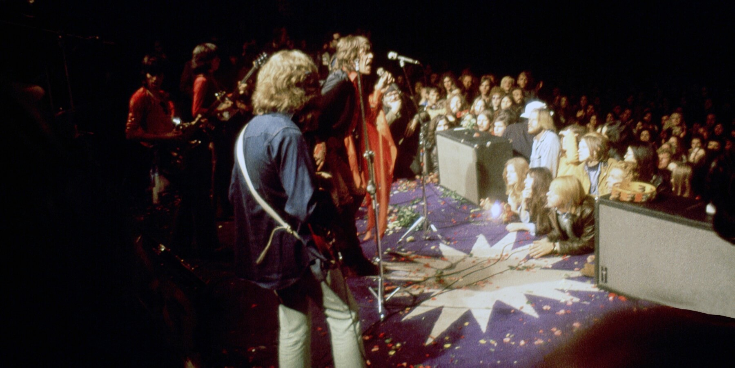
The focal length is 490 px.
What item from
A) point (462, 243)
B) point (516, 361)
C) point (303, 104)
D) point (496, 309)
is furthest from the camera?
point (462, 243)

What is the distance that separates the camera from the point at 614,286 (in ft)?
12.1

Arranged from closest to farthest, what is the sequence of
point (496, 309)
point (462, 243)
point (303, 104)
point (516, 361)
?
point (303, 104) → point (516, 361) → point (496, 309) → point (462, 243)

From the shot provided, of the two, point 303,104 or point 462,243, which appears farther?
point 462,243

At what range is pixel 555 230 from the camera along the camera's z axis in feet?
15.2

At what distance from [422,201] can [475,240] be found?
157cm

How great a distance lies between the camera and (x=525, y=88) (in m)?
7.95

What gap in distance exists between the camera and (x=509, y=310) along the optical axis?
143 inches

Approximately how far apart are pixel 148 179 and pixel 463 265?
5.40 metres

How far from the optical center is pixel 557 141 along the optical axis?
5.37 metres

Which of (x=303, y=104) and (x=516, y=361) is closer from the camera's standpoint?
(x=303, y=104)

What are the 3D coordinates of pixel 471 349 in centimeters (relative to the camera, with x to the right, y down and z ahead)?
(67, 107, 317)

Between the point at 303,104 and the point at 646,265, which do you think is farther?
the point at 646,265

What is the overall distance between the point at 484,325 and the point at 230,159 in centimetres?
337

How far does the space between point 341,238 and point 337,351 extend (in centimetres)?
165

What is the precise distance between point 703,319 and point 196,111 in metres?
4.24

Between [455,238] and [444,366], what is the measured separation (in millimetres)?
2327

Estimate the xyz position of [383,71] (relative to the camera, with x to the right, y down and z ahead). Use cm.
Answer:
(14, -97, 424)

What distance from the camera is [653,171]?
5117 mm

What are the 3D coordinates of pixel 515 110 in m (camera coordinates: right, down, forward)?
(2.08, -1.02, 6.88)

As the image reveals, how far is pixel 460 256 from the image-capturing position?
4.76 metres

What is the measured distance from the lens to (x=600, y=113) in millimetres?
8695

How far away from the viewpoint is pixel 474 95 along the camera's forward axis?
9047mm
